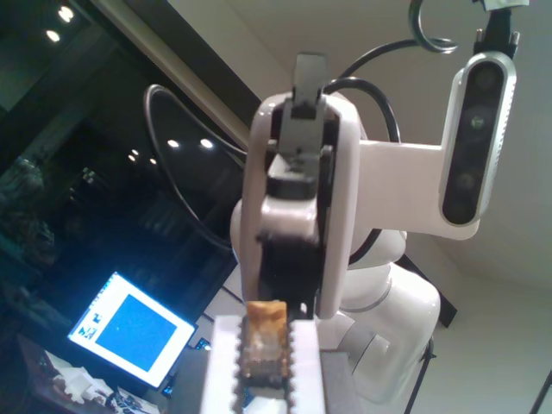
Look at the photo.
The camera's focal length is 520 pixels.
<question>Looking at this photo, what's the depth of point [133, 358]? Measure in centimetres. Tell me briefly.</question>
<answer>It's about 201cm away.</answer>
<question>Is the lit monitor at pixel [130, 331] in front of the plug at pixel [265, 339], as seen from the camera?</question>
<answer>no</answer>
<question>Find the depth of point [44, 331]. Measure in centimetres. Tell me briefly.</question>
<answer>Estimated at 233cm.</answer>
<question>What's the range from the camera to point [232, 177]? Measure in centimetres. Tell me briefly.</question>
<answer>The camera is 313cm from point [232, 177].</answer>
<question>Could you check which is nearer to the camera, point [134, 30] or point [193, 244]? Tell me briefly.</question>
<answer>Looks like point [134, 30].</answer>
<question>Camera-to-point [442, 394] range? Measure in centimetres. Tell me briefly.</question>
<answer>It's about 285cm away.</answer>
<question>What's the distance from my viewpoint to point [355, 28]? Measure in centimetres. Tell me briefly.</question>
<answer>It's roughly 229cm from the lens.</answer>
